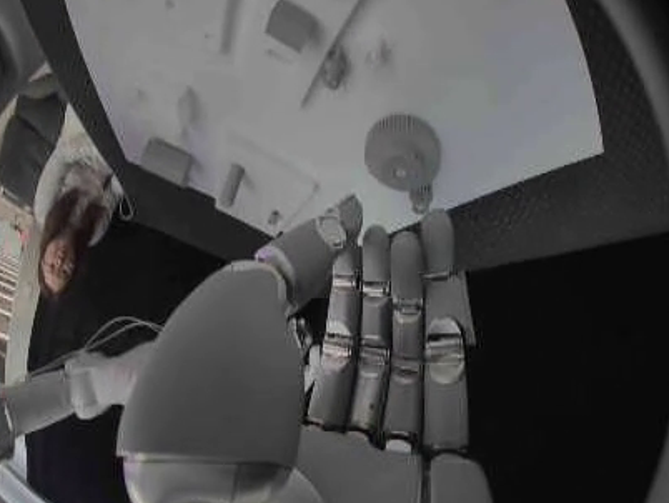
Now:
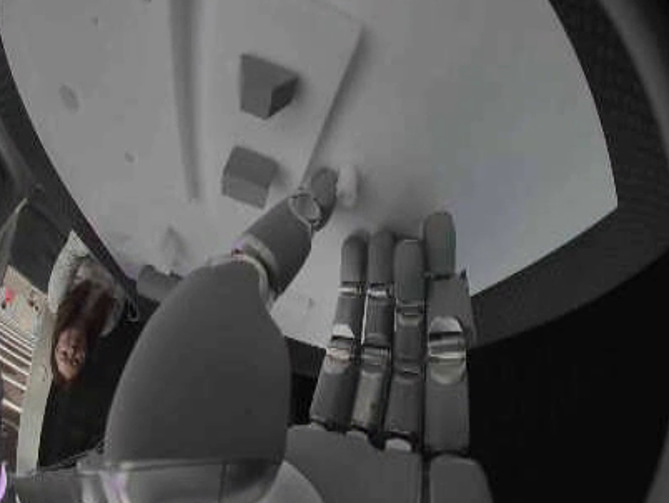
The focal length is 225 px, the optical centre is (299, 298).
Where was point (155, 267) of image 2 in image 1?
[163, 139]
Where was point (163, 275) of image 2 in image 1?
[170, 146]
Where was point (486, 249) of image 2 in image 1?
[485, 153]
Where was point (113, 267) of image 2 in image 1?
[113, 150]
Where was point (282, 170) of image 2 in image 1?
[320, 28]
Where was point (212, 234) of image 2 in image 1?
[233, 93]
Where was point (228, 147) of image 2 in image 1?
out of view
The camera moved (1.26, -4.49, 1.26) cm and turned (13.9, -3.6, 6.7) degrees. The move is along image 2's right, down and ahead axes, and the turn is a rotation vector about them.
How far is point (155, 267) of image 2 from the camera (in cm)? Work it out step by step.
Match in image 1: (163, 139)
Lens distortion: too large to triangulate
Depth ≈ 22.5 cm
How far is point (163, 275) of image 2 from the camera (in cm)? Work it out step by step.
Match in image 1: (170, 146)
Lens distortion: too large to triangulate
Depth ≈ 23.1 cm
